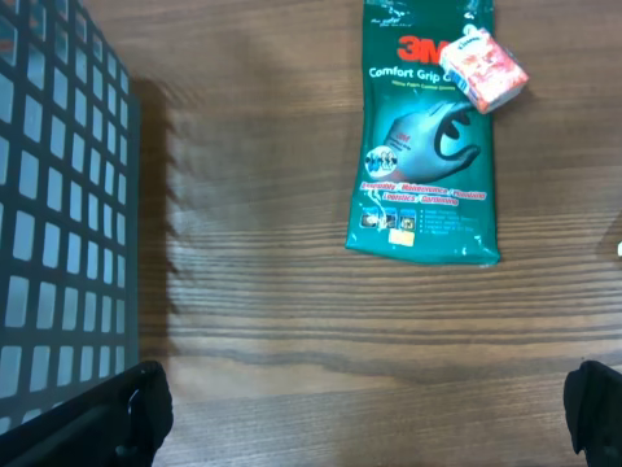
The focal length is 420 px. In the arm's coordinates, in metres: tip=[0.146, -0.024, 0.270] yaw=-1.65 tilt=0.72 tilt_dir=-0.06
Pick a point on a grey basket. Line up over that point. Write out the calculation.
Grey basket: pixel (49, 109)
Where the gripper would land: (376, 357)
Error right in the picture ≈ -0.209 m
Error up in the picture ≈ 0.151 m
Picture right, in the arm's axes = (cos(yaw), sin(yaw)) = (cos(-1.65), sin(-1.65)) = (-0.079, -0.997)
Picture up, in the arm's axes = (-sin(yaw), cos(yaw)) = (0.997, -0.079)
Move = error right × picture right + error up × picture up = -0.209 × (-0.079, -0.997) + 0.151 × (0.997, -0.079) = (0.167, 0.196) m
Goal = tip + move = (0.146, -0.024) + (0.167, 0.196) = (0.313, 0.172) m
Length of the move = √(0.167² + 0.196²) = 0.257 m
Lined up already (within 0.02 m)? 0.257 ≥ 0.02, so no
